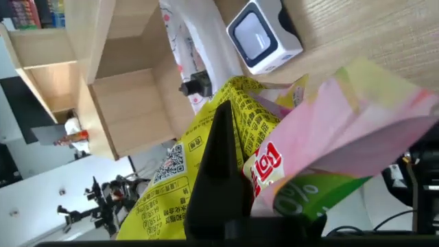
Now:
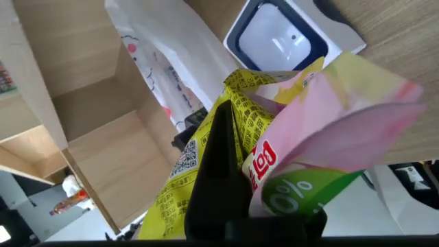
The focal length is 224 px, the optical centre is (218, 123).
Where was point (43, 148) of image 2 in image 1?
[59, 86]
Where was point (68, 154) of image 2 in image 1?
[92, 89]
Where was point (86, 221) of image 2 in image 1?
[72, 169]
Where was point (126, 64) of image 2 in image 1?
[155, 28]
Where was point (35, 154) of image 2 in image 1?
[51, 89]
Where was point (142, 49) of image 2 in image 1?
[173, 20]
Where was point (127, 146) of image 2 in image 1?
[137, 95]
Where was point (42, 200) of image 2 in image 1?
[43, 134]
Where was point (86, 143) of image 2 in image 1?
[107, 84]
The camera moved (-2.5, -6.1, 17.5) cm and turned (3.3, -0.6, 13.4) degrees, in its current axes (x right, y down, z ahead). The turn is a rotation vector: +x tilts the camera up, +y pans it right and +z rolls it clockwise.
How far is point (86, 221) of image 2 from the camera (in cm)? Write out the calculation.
Match in image 1: (72, 169)
Lens distortion: small
Corrected for the turn = (72, 169) rotated by (-3.3, 0.6, -13.4) degrees = (89, 215)
Shift in y = 215 - 221 = -6 px, too small to triangulate
Estimated depth ≈ 392.4 cm
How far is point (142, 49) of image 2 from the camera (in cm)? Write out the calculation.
Match in image 1: (173, 20)
Lens distortion: small
Corrected for the turn = (173, 20) rotated by (-3.3, 0.6, -13.4) degrees = (156, 48)
Shift in x = 156 - 142 = 14 px
Pixels from centre = 156 - 218 = -62 px
Depth = (focal length * move right - pixels from centre * move ahead) / shift = (224 * (-2.5) - (-62) * 17.5) / 14 = (-560 - (-1085)) / 14 = 525 / 14 = 37.5 cm
